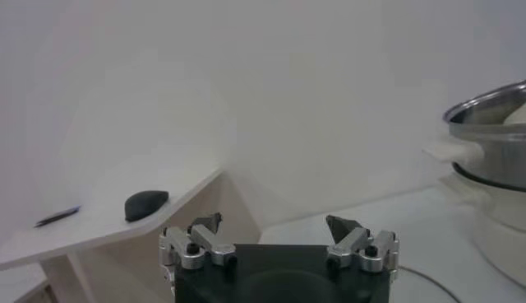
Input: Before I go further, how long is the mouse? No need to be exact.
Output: It comes to about 9 cm.
